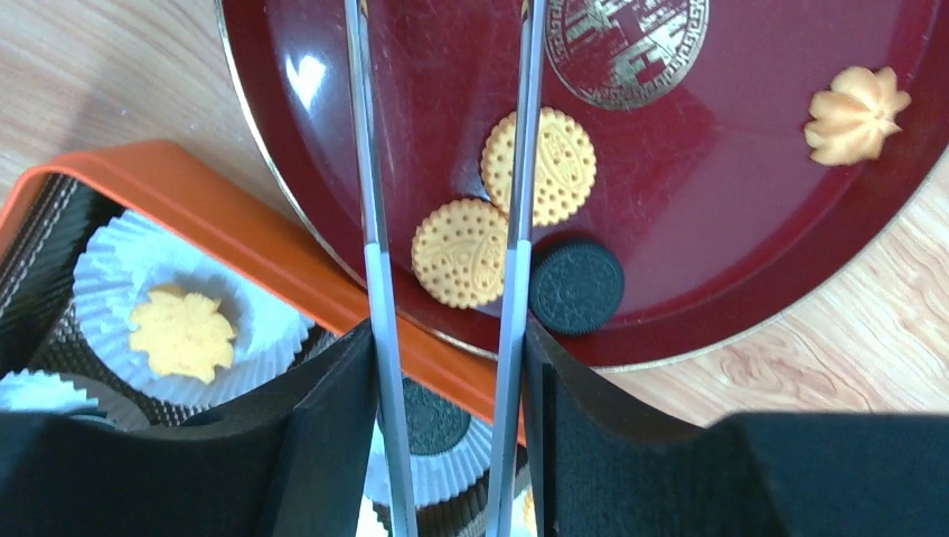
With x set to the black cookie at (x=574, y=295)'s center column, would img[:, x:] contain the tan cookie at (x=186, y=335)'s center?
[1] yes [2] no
2
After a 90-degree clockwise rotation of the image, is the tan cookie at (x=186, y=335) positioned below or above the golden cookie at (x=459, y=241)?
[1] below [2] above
2
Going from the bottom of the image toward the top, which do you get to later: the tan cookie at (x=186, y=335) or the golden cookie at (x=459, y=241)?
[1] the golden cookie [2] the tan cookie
1
